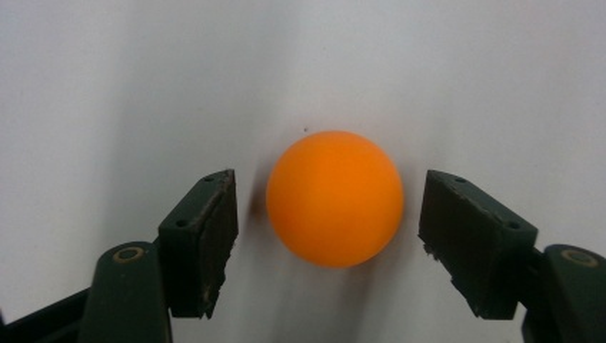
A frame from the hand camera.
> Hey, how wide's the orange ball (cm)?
around 4.1 cm
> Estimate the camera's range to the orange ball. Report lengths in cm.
around 8.3 cm
